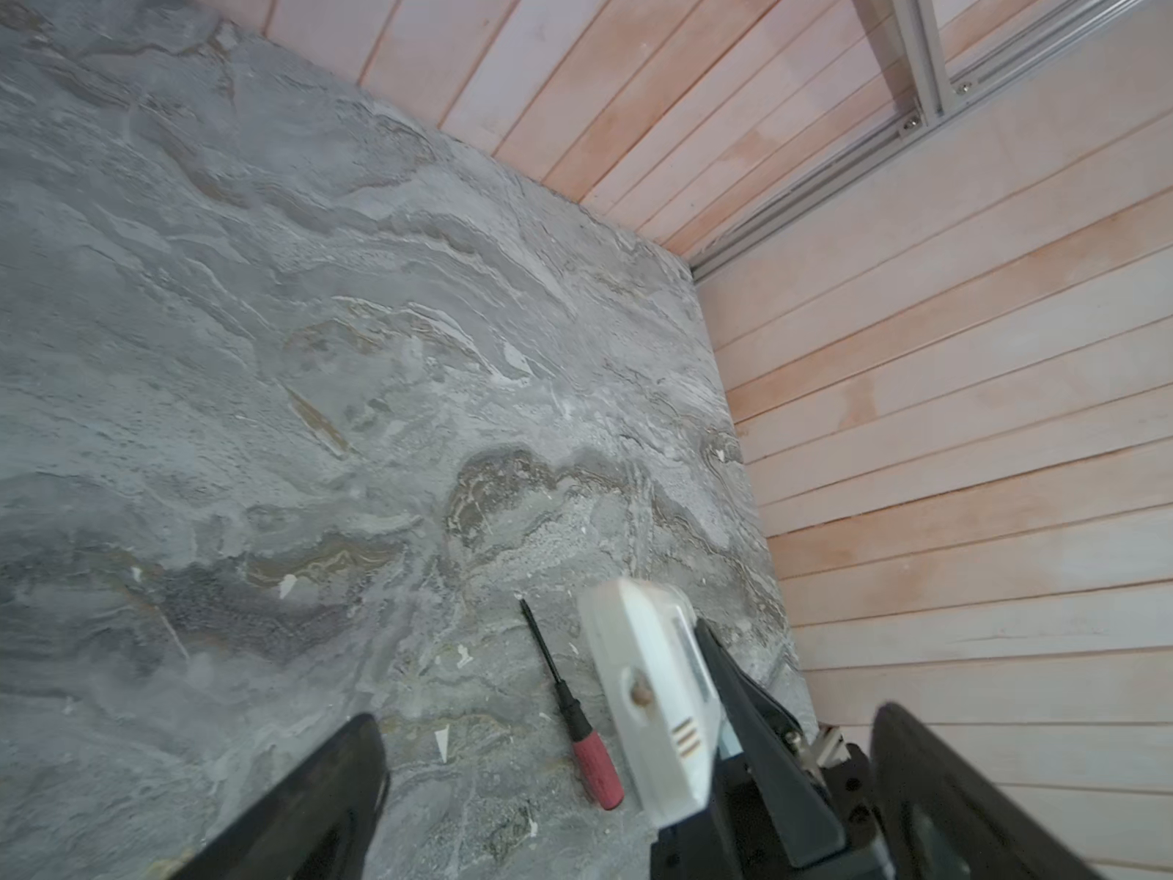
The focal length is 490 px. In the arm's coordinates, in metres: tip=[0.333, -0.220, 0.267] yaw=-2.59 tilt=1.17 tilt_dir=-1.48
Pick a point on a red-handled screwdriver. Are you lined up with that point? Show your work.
Red-handled screwdriver: pixel (593, 759)
Where the gripper would land if lowered straight down: (248, 750)
Error right in the picture: about 0.225 m
Error up in the picture: about -0.007 m
Picture right, in the arm's axes = (cos(yaw), sin(yaw)) = (cos(-2.59), sin(-2.59)) = (-0.852, -0.524)
Picture up, in the arm's axes = (-sin(yaw), cos(yaw)) = (0.524, -0.852)
Move = error right * picture right + error up * picture up = 0.225 * (-0.852, -0.524) + (-0.007) * (0.524, -0.852) = (-0.195, -0.112) m
New position = tip + move = (0.333, -0.220) + (-0.195, -0.112) = (0.138, -0.332) m
Length of the move = sqrt((-0.195)^2 + (-0.112)^2) = 0.225 m
Lined up (within 0.02 m)? 0.225 >= 0.02, so no
